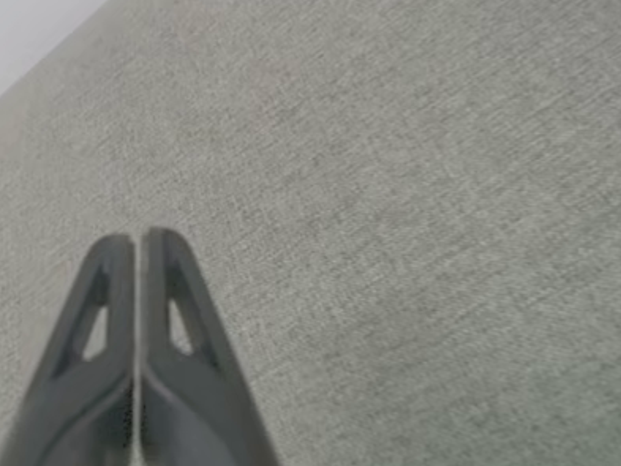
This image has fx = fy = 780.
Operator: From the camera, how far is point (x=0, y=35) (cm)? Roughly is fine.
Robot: Close to 49 centimeters.
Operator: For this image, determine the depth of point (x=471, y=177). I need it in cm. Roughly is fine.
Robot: About 20 centimeters.
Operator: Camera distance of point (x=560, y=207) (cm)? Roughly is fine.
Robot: It's about 18 centimeters away.
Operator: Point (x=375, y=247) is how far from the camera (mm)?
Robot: Depth: 202 millimeters.
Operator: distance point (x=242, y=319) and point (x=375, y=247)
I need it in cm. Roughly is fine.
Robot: 4 centimeters
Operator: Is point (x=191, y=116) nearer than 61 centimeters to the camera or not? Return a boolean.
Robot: True
